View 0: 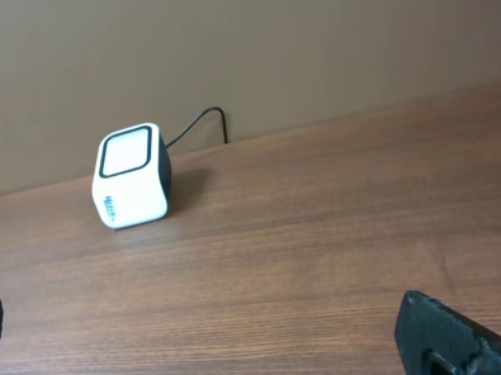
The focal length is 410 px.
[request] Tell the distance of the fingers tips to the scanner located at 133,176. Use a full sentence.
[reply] The scanner located at 133,176 sits 40.2cm from the gripper's fingertips.
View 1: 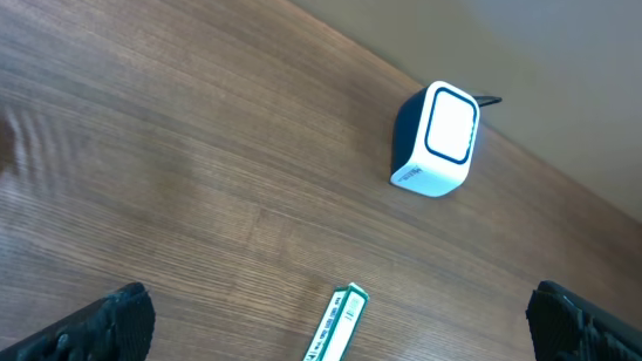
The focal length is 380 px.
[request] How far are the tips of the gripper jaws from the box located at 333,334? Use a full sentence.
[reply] Right now, the box located at 333,334 is 27.6cm from the gripper tips.
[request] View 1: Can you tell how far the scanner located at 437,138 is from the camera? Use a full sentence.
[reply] The image puts the scanner located at 437,138 at a depth of 45.0cm.
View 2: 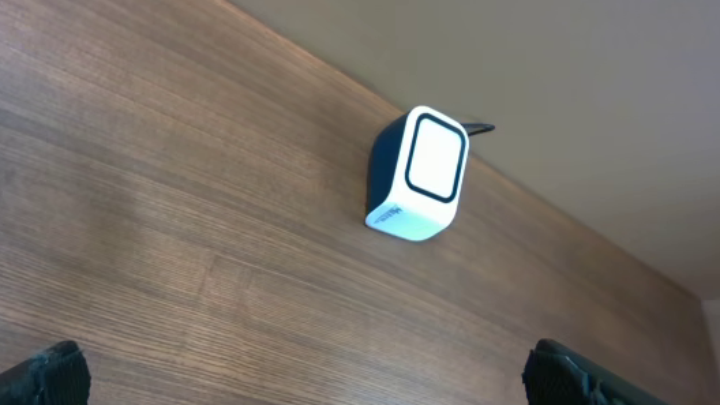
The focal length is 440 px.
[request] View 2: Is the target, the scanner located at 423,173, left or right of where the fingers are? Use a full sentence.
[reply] To reach the scanner located at 423,173, the hand has to go right.
